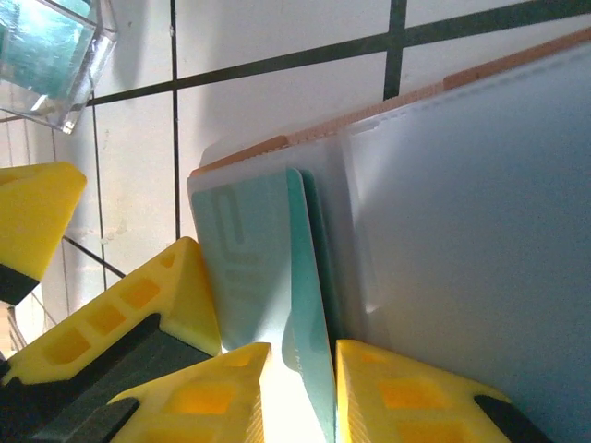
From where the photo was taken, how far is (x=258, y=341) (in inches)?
4.35

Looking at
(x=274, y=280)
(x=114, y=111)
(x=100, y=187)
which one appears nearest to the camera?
(x=274, y=280)

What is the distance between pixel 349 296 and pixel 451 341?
2.6 cm

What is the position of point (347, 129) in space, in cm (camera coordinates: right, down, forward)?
(1.3, -2.3, 8.8)

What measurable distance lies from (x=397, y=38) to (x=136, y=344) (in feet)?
0.324

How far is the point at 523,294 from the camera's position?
0.208 ft

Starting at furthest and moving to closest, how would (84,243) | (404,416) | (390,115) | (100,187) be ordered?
(84,243), (100,187), (390,115), (404,416)

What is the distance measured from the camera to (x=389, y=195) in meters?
0.079

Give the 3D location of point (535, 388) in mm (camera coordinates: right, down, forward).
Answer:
(42, 29, 64)

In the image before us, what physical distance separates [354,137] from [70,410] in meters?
0.093

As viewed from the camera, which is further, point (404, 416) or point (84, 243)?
point (84, 243)

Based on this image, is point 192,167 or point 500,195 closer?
point 500,195

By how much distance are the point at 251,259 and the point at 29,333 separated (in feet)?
1.721

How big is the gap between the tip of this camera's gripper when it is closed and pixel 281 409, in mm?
29

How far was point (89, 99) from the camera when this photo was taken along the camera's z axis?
219 millimetres

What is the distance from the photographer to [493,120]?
64 millimetres

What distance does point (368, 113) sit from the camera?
85mm

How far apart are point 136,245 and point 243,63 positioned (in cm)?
12.1

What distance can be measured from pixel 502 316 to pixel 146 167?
161mm

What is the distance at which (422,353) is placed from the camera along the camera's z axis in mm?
79

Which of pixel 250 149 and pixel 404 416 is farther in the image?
pixel 250 149

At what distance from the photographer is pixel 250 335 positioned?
0.369 feet

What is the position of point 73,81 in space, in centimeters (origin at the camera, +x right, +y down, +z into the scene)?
(-12.9, -8.4, 21.0)

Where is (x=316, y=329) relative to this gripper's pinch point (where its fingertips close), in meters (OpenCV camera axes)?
(0.003, -0.008, 0.000)

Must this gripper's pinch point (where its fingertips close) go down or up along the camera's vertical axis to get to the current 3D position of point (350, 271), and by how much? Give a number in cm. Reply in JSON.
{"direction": "up", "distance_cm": 2.3}

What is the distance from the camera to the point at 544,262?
6.0 centimetres

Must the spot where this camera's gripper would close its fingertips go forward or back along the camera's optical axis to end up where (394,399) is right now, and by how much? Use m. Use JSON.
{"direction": "back", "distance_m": 0.024}
